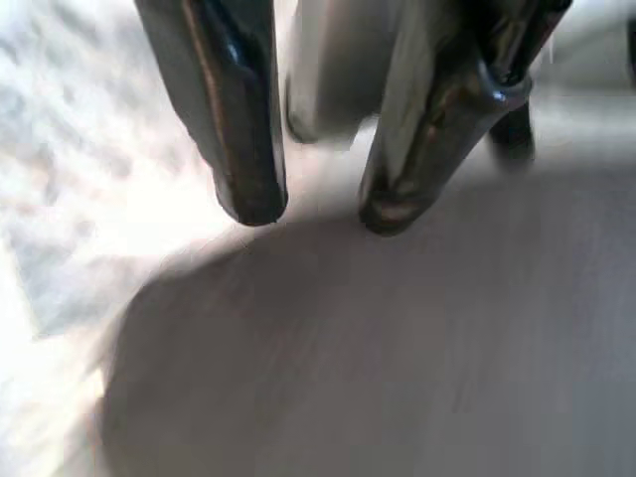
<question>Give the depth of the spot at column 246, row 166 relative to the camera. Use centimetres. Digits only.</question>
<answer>7.0</answer>
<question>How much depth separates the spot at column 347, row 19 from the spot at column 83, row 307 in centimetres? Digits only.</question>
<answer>42.6</answer>
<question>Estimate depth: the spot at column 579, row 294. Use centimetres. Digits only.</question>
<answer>8.9</answer>
